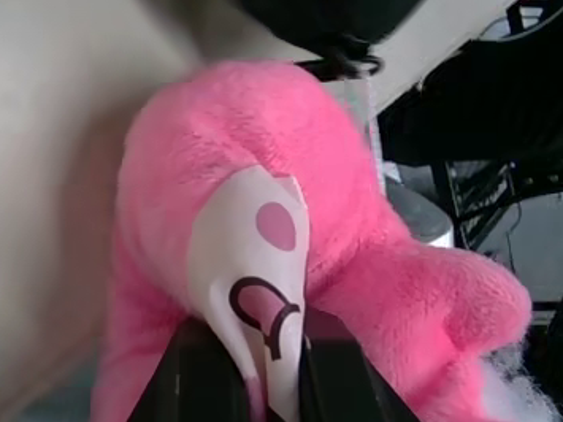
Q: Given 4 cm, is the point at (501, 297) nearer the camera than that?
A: nope
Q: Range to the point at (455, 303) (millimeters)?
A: ~102 mm
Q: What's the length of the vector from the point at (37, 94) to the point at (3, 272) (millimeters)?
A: ~29 mm
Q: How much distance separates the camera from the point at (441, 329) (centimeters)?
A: ~10.1 cm
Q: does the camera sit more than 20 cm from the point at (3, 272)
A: nope
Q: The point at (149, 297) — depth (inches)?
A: ~3.5 in
